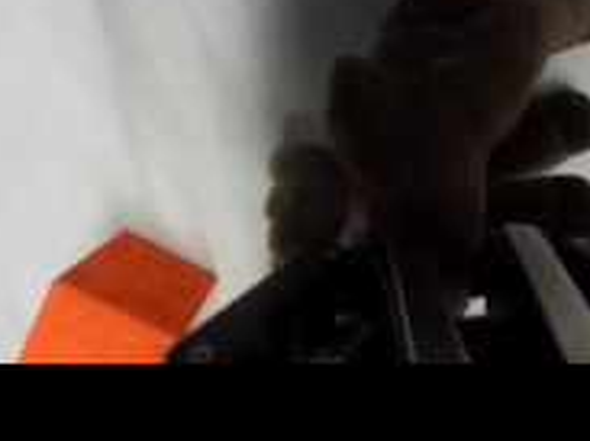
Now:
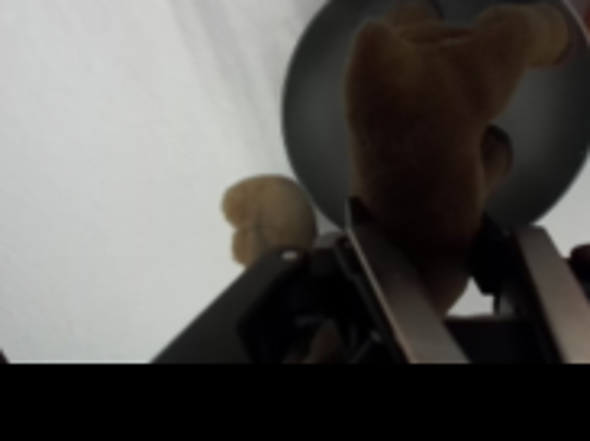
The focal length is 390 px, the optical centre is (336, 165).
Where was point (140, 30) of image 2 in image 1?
out of view
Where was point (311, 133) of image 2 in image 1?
out of view
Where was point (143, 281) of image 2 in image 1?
out of view
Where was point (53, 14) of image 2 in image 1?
out of view
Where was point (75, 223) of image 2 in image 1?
out of view
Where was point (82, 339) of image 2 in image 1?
out of view
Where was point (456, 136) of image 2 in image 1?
moved
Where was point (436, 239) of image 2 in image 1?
moved
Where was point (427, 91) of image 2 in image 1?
moved
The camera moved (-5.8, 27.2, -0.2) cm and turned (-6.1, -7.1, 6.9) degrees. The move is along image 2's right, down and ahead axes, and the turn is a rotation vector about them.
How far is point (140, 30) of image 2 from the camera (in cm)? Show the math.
In image 1: out of view, so can't triangulate
Estimated depth ~ 28.2 cm
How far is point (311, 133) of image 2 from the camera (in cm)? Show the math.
In image 1: out of view, so can't triangulate
Estimated depth ~ 25.0 cm
